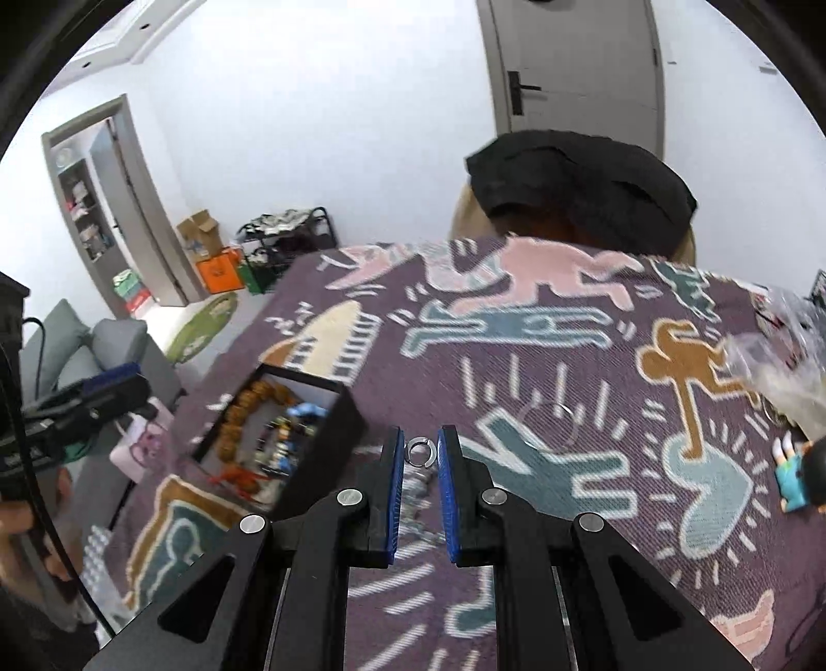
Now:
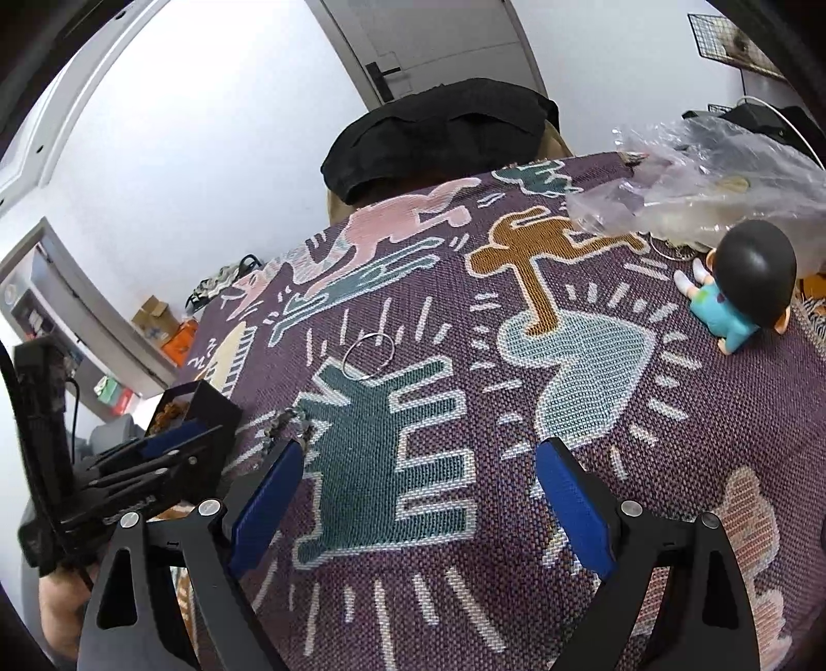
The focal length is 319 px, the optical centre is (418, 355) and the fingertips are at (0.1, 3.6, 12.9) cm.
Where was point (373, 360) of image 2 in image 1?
[553, 432]
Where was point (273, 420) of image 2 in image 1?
[429, 462]
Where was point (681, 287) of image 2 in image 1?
[775, 452]
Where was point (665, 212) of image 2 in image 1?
[793, 397]
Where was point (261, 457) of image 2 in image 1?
[407, 502]
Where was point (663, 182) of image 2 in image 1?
[801, 374]
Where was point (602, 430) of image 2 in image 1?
[714, 548]
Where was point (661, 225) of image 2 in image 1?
[784, 401]
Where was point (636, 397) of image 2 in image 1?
[735, 529]
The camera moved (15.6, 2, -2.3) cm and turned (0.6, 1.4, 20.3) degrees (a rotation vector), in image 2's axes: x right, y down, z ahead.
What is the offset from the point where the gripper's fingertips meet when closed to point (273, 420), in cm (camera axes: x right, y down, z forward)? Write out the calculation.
In image 1: (429, 462)
Lens distortion: too large to triangulate
Depth by eye ≈ 24.9 cm
Right of the camera ≈ -12.4 cm
Down from the camera ≈ 5.6 cm
Offset = (right, down, depth) - fingertips = (-12.4, 5.6, 24.9) - (0.1, 3.6, 12.9) = (-12.5, 2.0, 12.0) cm
Would the fingertips close on that exact spot? no
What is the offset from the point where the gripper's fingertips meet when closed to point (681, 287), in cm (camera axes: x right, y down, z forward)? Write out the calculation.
In image 1: (775, 452)
Lens distortion: too large to triangulate
Depth by eye ≈ 17.2 cm
Right of the camera ≈ 19.5 cm
Down from the camera ≈ -5.0 cm
Offset = (right, down, depth) - fingertips = (19.5, -5.0, 17.2) - (0.1, 3.6, 12.9) = (19.4, -8.6, 4.3) cm
Would the fingertips close on that exact spot? no
